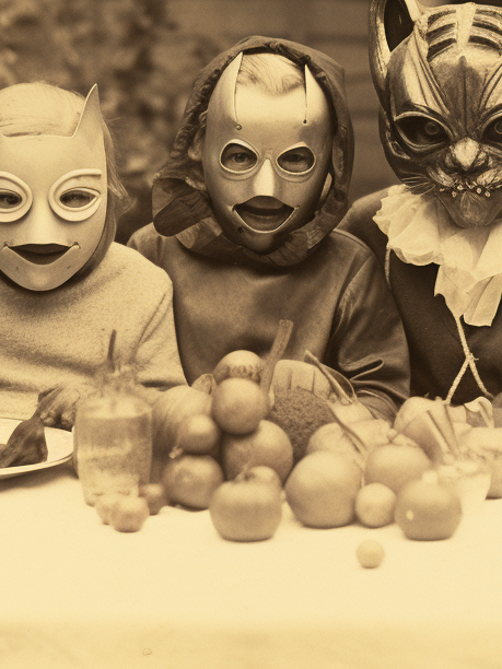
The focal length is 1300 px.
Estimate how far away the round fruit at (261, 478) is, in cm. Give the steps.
Edges: (237, 475), (282, 487)
Physical size ~ 7.1 cm
Size in pixels = sqrt((282 - 237)**2 + (487 - 475)**2) = 47 px
Distance from the camera = focal length * physical size / size in pixels = 1300 * 7.1 / 47 = 196.4 cm
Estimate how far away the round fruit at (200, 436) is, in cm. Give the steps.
Edges: (176, 434), (220, 434)
Physical size ~ 6.9 cm
Size in pixels = 220 - 176 = 44 px
Distance from the camera = focal length * physical size / size in pixels = 1300 * 6.9 / 44 = 203.9 cm
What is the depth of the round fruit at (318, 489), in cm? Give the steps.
Edges: (323, 450), (323, 528)
Physical size ~ 12.0 cm
Size in pixels = 528 - 450 = 78 px
Distance from the camera = focal length * physical size / size in pixels = 1300 * 12.0 / 78 = 200.0 cm
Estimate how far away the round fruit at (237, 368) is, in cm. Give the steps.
Edges: (213, 369), (262, 369)
Physical size ~ 8.0 cm
Size in pixels = 262 - 213 = 49 px
Distance from the camera = focal length * physical size / size in pixels = 1300 * 8.0 / 49 = 212.2 cm
